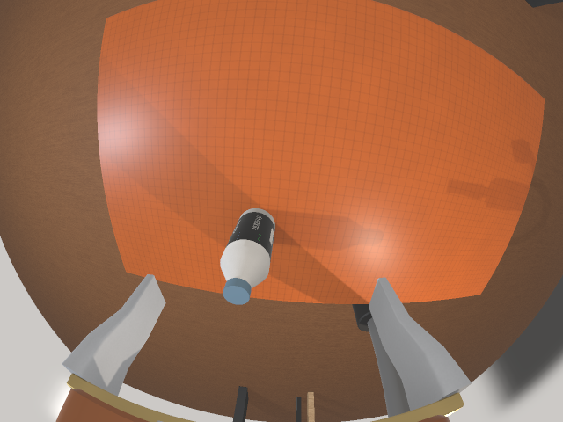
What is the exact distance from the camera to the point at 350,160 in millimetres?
328

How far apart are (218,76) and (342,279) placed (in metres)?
0.422

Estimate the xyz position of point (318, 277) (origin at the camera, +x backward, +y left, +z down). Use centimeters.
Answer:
(-42.2, -7.3, 13.0)

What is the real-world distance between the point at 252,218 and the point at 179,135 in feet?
0.593

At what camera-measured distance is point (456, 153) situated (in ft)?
1.005

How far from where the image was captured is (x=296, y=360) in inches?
65.15

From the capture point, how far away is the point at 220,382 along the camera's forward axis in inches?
78.72

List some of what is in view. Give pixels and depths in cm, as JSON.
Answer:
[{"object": "bottle", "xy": [247, 255], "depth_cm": 25.6}]

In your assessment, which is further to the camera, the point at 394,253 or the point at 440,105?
the point at 394,253

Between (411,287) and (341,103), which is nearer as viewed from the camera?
(341,103)

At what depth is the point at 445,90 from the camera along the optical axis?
265 millimetres

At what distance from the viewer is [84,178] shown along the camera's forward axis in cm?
104.8

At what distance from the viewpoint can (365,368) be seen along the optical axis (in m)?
1.737

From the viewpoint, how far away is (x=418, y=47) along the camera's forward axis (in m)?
0.241

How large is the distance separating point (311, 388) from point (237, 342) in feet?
3.981

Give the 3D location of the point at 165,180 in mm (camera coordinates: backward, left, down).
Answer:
(-354, 202, -53)

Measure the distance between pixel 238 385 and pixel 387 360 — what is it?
248.6 centimetres
